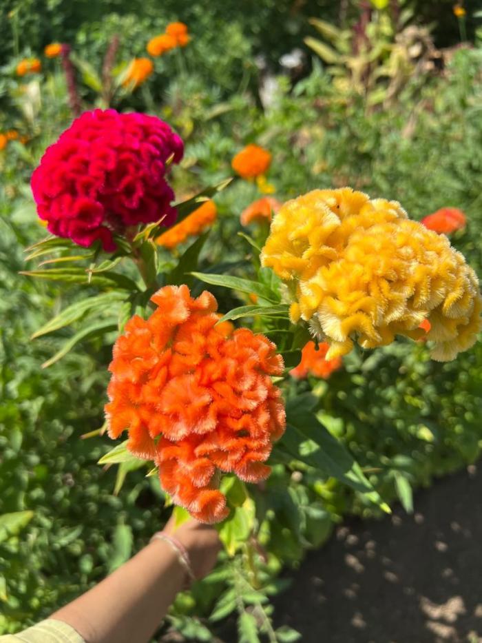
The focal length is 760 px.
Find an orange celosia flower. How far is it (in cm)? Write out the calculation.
Position in the image: (196, 399)
Endpoints: (163, 287), (227, 513)
Size in the image = √((227 - 163)² + (513 - 287)²) = 235 px
Physical size ≈ 15.6 cm
Distance from the camera = focal length × physical size / size in the image = 760 × 15.6 / 235 = 50.5 cm
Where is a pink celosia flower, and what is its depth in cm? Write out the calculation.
Position in the image: (106, 176)
Endpoints: (41, 218), (176, 134)
Size in the image = √((176 - 41)² + (218 - 134)²) = 159 px
Physical size ≈ 12.1 cm
Distance from the camera = focal length × physical size / size in the image = 760 × 12.1 / 159 = 57.8 cm
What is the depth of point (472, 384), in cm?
93.2
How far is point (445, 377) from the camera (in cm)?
97.1
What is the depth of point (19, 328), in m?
0.842
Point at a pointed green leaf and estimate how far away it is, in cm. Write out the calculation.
Position in the image: (79, 311)
Endpoints: (32, 335), (123, 292)
Size in the image = √((123 - 32)² + (335 - 292)²) = 101 px
Physical size ≈ 8.8 cm
Distance from the camera = focal length × physical size / size in the image = 760 × 8.8 / 101 = 66.2 cm
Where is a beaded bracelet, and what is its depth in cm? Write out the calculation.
Position in the image: (177, 550)
Endpoints: (160, 531), (195, 579)
Size in the image = √((195 - 160)² + (579 - 531)²) = 59 px
Physical size ≈ 5.5 cm
Distance from the camera = focal length × physical size / size in the image = 760 × 5.5 / 59 = 70.8 cm
